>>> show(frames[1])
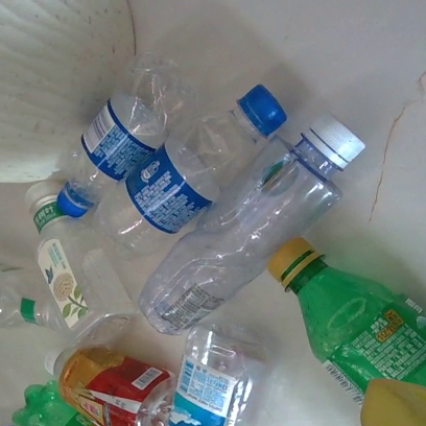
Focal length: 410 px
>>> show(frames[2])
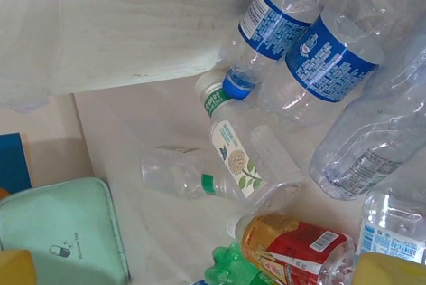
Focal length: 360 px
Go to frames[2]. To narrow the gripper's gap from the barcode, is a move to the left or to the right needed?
right
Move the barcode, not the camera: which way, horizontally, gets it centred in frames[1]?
right
